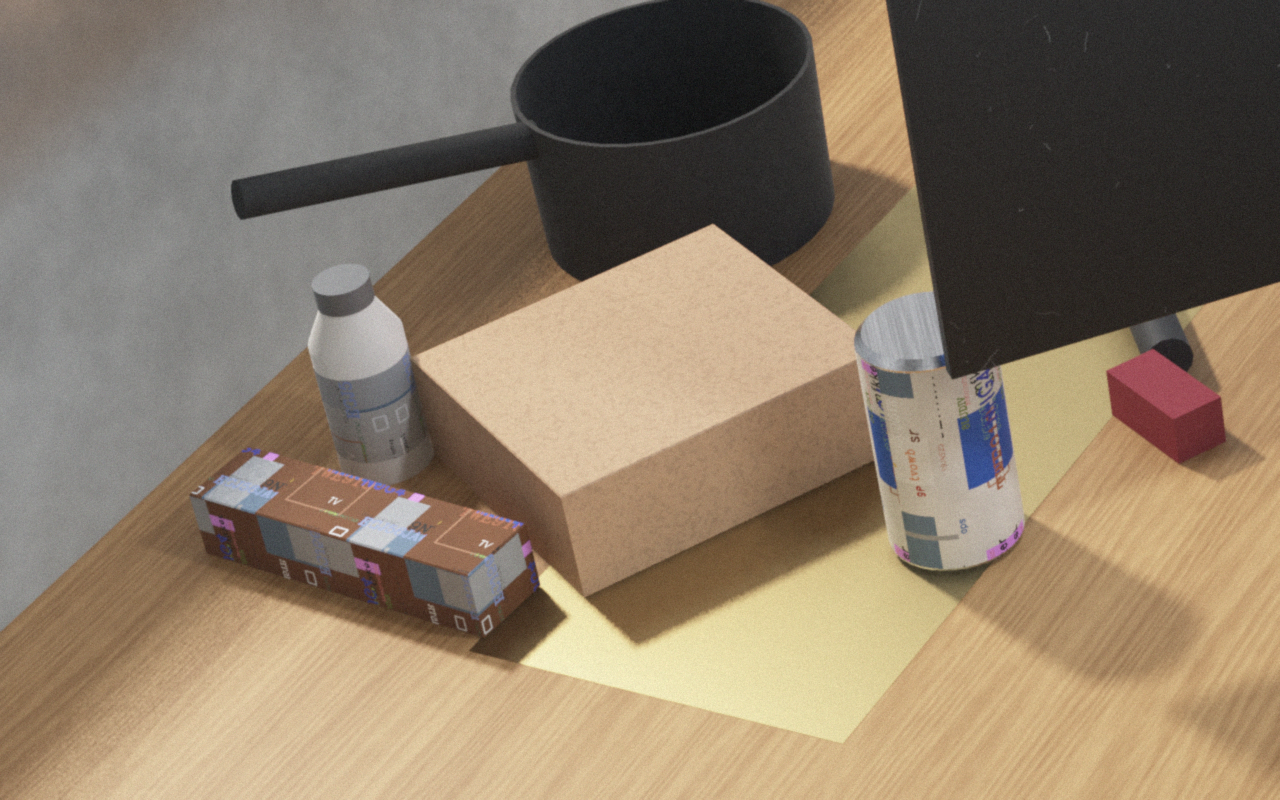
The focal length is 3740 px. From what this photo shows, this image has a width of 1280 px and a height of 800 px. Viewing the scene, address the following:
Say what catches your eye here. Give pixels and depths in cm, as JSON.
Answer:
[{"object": "box", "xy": [367, 540], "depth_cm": 182.6}, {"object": "can", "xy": [937, 443], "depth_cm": 173.7}]

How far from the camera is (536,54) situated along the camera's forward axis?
2103mm

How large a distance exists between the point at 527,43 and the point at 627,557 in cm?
77.3

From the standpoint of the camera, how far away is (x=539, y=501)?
1.820 meters

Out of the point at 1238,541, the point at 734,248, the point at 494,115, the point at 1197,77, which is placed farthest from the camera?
the point at 494,115

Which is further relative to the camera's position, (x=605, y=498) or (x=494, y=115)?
(x=494, y=115)

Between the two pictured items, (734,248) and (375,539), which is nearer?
(375,539)

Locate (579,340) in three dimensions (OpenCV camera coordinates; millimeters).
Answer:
(-31, -30, 1903)

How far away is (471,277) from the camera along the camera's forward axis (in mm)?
2099

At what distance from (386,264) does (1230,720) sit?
35.88 inches

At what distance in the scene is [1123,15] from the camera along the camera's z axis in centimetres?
162.1

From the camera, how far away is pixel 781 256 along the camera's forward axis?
6.730 ft

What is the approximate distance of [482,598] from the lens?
5.899 feet

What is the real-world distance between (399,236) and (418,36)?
0.130 meters

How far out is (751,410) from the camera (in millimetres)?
1821

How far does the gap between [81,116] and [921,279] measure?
0.503 metres

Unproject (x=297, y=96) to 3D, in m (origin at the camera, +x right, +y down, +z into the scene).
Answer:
(-0.213, -0.188, 2.318)

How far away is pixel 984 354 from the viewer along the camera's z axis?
1.690 meters
